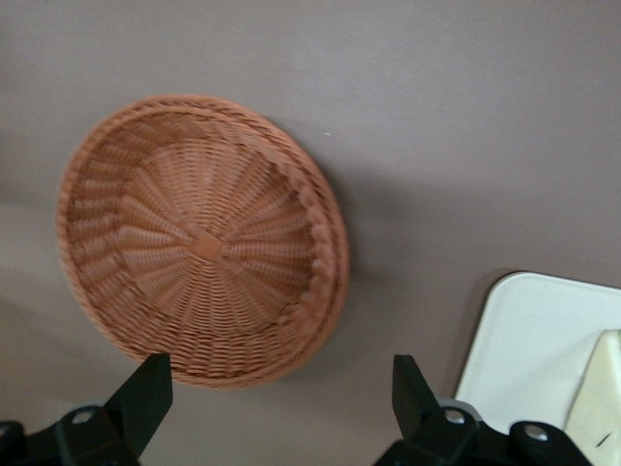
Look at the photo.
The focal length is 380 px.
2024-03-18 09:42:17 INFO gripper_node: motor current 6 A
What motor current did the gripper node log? The gripper node logged a motor current of 6 A.
What is the direct line distance between the tray at (534, 330) and the spot at (304, 158) (m)? Round it. 0.29
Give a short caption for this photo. Gripper above a tabletop scene
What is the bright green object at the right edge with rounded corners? The object with rounded corners at the right edge is white, not bright green.
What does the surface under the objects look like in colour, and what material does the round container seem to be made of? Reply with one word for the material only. Wicker
